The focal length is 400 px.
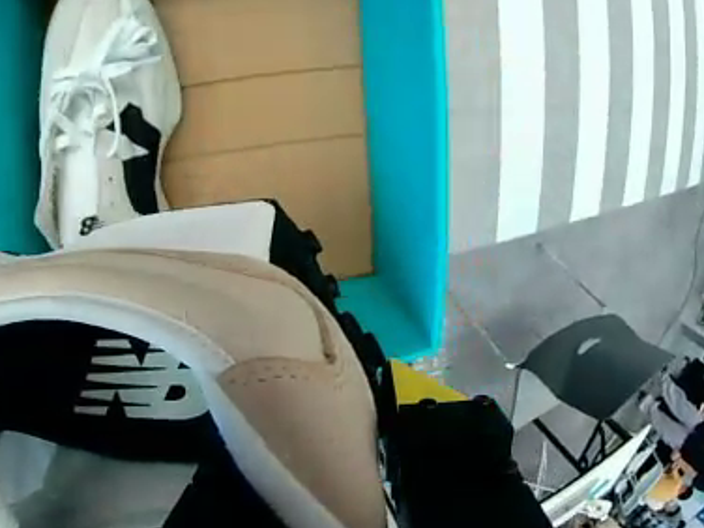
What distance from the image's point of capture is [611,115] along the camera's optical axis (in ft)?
4.66

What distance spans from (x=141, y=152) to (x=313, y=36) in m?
0.17

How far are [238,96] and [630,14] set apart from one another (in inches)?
76.70

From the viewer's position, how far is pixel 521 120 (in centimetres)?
128.8

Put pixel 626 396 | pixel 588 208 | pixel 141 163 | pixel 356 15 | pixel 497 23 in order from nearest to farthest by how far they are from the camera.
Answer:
pixel 141 163 < pixel 356 15 < pixel 626 396 < pixel 497 23 < pixel 588 208

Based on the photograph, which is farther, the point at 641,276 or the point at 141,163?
the point at 641,276

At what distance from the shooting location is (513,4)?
107.9 centimetres

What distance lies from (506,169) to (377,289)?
1.18 meters

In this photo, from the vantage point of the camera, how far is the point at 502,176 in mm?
1367

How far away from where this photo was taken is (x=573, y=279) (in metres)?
1.76

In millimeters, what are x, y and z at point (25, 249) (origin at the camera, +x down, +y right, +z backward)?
(-1, -230, -207)

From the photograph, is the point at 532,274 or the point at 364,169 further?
the point at 532,274

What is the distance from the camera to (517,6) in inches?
42.67

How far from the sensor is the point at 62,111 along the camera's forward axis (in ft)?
0.63

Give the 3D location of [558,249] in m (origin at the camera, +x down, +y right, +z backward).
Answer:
(-0.044, 0.951, -1.644)

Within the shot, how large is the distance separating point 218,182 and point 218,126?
0.05 metres

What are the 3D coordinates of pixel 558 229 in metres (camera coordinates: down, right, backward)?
(-0.135, 0.923, -1.588)

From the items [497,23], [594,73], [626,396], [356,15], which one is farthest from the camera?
[594,73]

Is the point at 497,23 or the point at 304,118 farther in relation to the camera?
the point at 497,23

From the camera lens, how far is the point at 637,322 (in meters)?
2.31

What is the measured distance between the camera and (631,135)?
151.7cm

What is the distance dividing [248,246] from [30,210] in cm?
23.3

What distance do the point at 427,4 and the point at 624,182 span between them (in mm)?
1971
